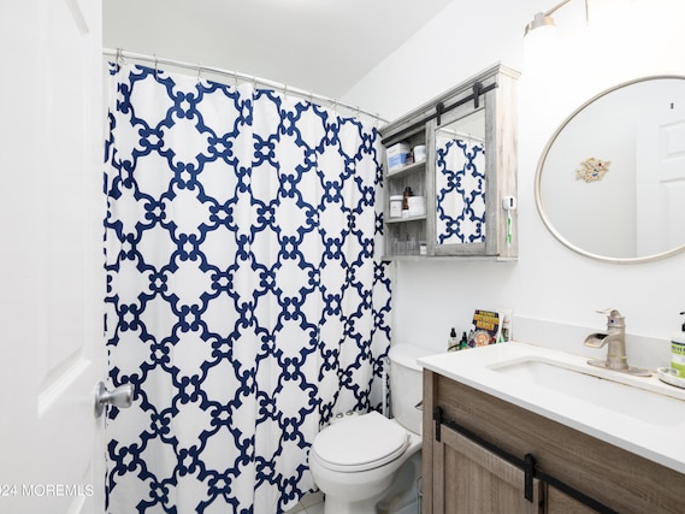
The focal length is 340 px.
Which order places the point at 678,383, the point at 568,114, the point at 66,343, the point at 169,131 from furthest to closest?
the point at 169,131 > the point at 568,114 > the point at 678,383 > the point at 66,343

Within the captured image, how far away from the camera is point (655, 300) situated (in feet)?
3.32

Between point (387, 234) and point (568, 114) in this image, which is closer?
point (568, 114)

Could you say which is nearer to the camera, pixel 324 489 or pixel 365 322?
pixel 324 489

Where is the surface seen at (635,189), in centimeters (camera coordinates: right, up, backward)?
(97, 22, -107)

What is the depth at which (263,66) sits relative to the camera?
2.39 m

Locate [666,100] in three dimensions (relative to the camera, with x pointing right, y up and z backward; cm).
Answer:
(101, 49, -100)

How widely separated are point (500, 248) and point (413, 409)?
3.00 feet

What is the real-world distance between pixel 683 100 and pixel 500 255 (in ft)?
2.35

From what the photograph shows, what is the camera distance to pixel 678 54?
38.3 inches

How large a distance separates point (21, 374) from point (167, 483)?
52.9 inches

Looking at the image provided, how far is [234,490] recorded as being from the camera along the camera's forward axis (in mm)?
1554

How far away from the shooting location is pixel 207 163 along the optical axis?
1.55m

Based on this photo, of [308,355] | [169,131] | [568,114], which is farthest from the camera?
[308,355]

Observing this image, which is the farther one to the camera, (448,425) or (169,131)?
(169,131)

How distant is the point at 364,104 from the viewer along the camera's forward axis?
248cm

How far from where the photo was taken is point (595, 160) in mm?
1164

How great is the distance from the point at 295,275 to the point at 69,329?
1.13m

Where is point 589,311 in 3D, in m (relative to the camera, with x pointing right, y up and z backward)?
(0.90, -0.20, -1.17)

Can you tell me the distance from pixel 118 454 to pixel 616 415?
1.75 meters

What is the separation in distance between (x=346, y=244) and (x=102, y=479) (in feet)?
4.51

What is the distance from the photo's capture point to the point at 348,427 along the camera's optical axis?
63.3 inches

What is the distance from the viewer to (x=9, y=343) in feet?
1.38
